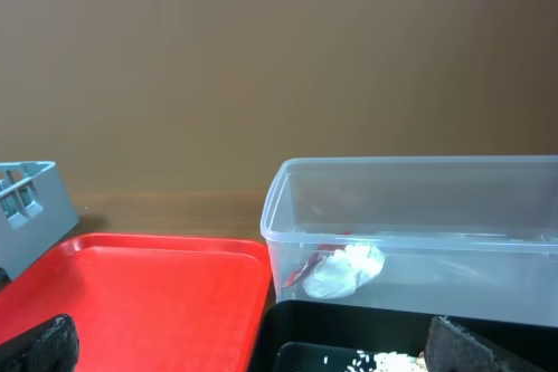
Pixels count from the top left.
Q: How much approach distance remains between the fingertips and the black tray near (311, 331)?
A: Roughly 0.17 m.
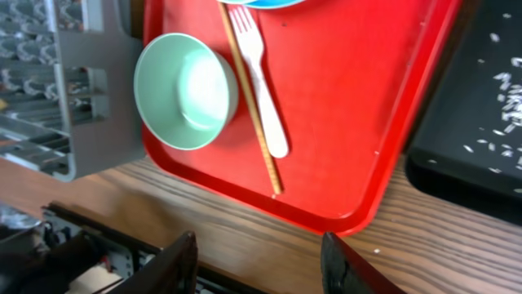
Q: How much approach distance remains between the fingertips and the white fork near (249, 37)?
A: Roughly 0.22 m.
